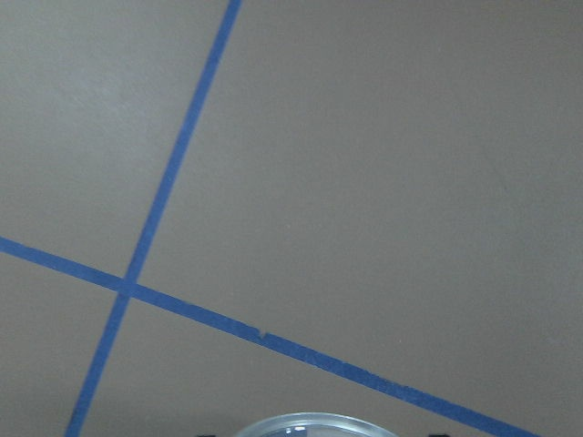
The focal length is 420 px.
I want to know how far point <371, 381> is from point <151, 32>. [centimeters] Just the number.
Answer: 31
I want to know how far point <554, 88> is from point <335, 36>. [centimeters] Just the number.
Answer: 17
I want to know how far point <176, 340> is from point <530, 211>. [centimeters] Just the number.
Answer: 27
